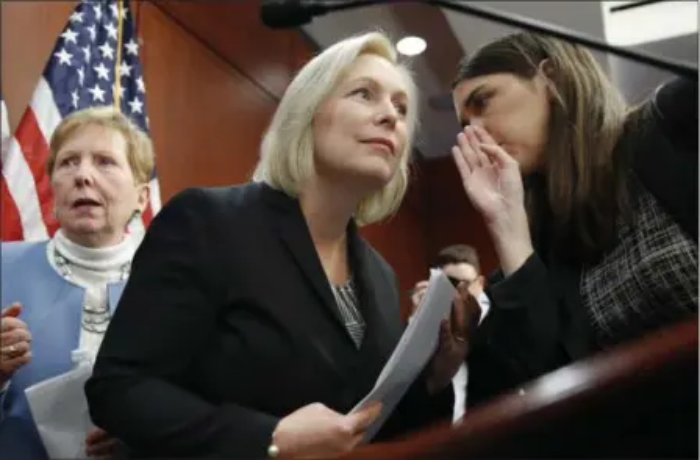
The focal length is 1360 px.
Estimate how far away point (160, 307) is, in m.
1.972
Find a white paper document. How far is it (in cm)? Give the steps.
Position in the image: (411, 349)
Endpoints: (364, 440), (447, 279)
Span in pixels = √((447 - 364)² + (440 - 279)²) = 181 px
True span ≈ 25.0 cm
Depth = focal length · true span / span in pixels = 1360 · 25.0 / 181 = 187.8 cm
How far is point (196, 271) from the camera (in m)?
2.005
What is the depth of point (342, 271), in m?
2.207
